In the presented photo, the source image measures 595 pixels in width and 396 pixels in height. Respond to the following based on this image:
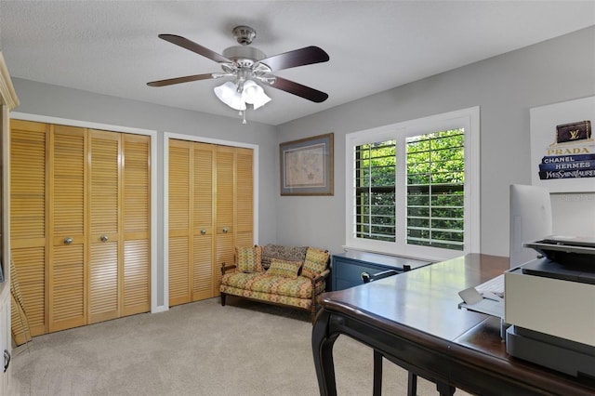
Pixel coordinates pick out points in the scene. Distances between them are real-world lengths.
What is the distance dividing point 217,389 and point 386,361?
1363 millimetres

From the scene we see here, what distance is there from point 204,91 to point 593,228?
350 centimetres

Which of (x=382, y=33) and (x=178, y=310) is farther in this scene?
(x=178, y=310)

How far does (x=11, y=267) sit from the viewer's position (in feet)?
9.36

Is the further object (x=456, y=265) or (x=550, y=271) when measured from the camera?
(x=456, y=265)

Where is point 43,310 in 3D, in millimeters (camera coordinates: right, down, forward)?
(-2540, 1119, 3068)

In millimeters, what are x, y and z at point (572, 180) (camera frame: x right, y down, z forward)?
(1873, -117, 2094)

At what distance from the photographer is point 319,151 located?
4.11 m

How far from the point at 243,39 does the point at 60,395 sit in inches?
108

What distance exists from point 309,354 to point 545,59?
295 centimetres

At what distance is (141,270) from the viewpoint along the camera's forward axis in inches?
144

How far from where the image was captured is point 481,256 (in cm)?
206

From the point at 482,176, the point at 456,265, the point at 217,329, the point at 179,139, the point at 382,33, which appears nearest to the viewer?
the point at 456,265

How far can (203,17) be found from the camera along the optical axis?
1.94 meters

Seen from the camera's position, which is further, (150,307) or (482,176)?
(150,307)

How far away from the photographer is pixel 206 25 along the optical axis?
2027mm

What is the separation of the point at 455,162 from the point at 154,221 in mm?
3335

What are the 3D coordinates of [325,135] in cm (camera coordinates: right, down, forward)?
(37, -82, 400)

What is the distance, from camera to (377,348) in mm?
903

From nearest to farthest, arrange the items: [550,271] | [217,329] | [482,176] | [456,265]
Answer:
[550,271] < [456,265] < [482,176] < [217,329]

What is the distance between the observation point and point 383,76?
2898 millimetres

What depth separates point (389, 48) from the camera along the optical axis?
92.7 inches

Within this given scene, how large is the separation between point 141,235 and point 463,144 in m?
3.57
